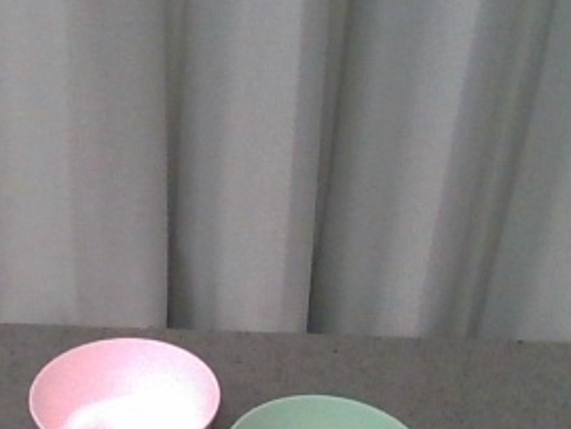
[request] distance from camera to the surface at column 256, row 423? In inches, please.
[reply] ~20.2 in
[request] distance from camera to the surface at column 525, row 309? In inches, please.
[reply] ~28.0 in
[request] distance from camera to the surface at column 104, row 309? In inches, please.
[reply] ~25.5 in
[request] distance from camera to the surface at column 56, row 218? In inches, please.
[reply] ~23.9 in
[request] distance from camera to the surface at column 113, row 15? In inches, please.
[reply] ~21.1 in
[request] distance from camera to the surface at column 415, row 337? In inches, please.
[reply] ~27.1 in
